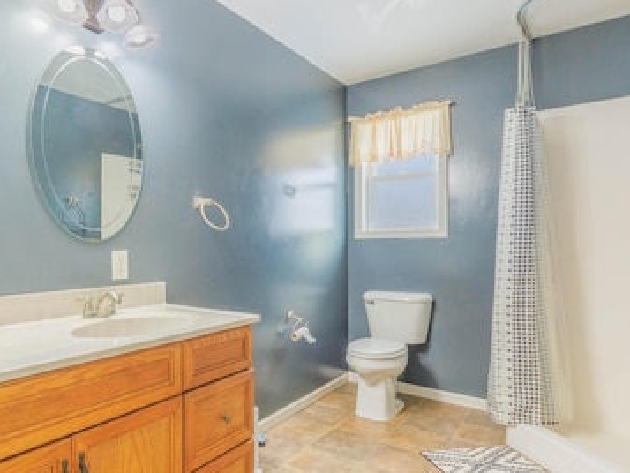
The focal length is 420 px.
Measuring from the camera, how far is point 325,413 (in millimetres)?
2866

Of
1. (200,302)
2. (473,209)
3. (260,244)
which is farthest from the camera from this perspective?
(473,209)

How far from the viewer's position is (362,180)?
3561mm

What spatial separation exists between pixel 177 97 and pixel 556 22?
91.2 inches

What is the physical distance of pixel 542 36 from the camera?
3044mm

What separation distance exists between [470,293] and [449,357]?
1.57 feet

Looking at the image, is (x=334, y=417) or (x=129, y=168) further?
(x=334, y=417)

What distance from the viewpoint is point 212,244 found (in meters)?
2.14

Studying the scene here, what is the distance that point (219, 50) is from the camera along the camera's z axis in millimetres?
2226

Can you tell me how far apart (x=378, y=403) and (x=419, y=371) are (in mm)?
608

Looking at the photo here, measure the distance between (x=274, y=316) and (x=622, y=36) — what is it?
2.57 metres

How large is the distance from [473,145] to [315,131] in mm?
1073

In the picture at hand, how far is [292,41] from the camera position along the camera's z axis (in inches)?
109

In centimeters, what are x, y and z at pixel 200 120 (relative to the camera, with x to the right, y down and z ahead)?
(-60, -59, 208)

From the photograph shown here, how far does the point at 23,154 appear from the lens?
4.19 feet

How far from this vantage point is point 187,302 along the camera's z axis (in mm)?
1967

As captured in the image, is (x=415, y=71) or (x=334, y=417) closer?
(x=334, y=417)

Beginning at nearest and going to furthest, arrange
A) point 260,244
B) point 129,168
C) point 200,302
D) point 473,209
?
point 129,168
point 200,302
point 260,244
point 473,209

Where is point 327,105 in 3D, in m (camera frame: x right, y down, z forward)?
(0.04, -1.00, 3.31)

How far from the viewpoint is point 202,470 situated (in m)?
1.30

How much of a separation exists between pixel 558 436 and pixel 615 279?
3.10 feet

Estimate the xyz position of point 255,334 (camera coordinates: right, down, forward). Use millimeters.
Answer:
(-380, 575, 2446)

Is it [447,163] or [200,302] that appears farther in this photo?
[447,163]
